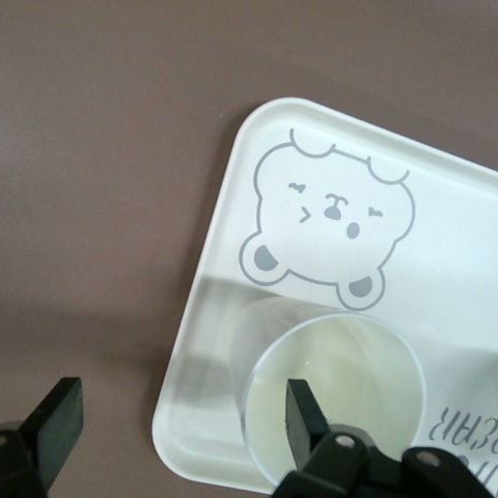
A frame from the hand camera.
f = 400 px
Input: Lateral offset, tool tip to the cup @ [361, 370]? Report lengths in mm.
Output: About 89 mm right.
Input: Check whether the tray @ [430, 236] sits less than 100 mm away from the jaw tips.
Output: No
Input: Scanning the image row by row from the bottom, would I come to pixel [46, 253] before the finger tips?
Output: No.
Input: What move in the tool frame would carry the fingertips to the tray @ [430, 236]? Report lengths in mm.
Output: You'd move 146 mm right, 66 mm up and 88 mm forward.
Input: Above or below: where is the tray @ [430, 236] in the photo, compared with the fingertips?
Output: In the photo, the tray @ [430, 236] is above the fingertips.
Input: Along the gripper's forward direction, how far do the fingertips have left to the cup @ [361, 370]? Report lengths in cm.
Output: 4.2 cm or so.
